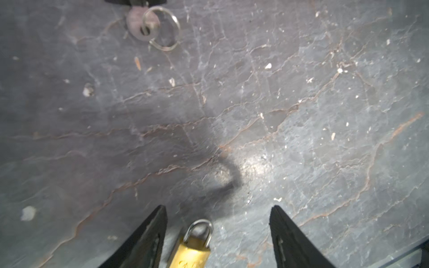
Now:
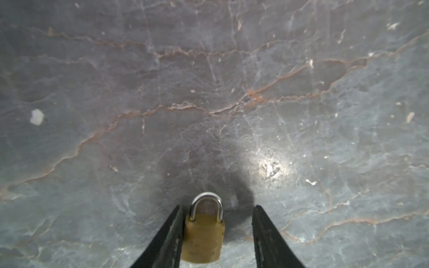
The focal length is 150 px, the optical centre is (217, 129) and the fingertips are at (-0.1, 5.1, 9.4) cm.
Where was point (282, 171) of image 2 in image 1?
[255, 197]
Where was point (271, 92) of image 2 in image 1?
[237, 142]
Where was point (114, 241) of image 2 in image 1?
out of view
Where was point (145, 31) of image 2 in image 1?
[127, 118]
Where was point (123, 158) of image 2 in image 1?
[121, 225]
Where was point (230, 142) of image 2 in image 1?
[212, 187]
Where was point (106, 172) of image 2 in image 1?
[106, 243]
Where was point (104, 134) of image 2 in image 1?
[99, 210]
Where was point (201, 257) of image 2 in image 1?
out of view
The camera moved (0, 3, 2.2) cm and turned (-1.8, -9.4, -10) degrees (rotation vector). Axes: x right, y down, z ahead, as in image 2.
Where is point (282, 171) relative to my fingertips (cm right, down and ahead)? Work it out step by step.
In image 1: (255, 197)
Lens distortion: small, but non-square pixels can throw off triangulation
Estimated depth ≈ 9.8 cm
Right of the camera = (x - centre x) · depth / focal length = (282 - 217) · 9.8 / 150 = 4.2 cm
Down from the camera = (y - centre y) · depth / focal length = (171 - 129) · 9.8 / 150 = 2.7 cm
Offset = (right, down, depth) - fingertips = (4.2, 2.7, 9.8) - (-0.1, 5.1, 9.4) = (4.3, -2.4, 0.4) cm
Would the fingertips close on that exact spot? no
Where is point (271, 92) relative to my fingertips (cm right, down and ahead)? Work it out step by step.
In image 1: (237, 142)
Lens distortion: small
With the camera's turn undone = (237, 142) rotated by (1.8, 9.4, 10) degrees = (260, 143)
Shift in y = 143 - 92 = 51 px
Pixels from centre = 143 - 129 = 14 px
Depth = (focal length · move down - pixels from centre · move ahead) / shift = (150 · 3 - 14 · 2.2) / 51 = (450 - 30.8) / 51 = 419.2 / 51 = 8.2 cm
Right of the camera = (x - centre x) · depth / focal length = (271 - 217) · 8.2 / 150 = 3.0 cm
Down from the camera = (y - centre y) · depth / focal length = (92 - 129) · 8.2 / 150 = -2.0 cm
Offset = (right, down, depth) - fingertips = (3.0, -2.0, 8.2) - (-0.1, 5.1, 9.4) = (3.1, -7.1, -1.2) cm
Would the fingertips close on that exact spot? no
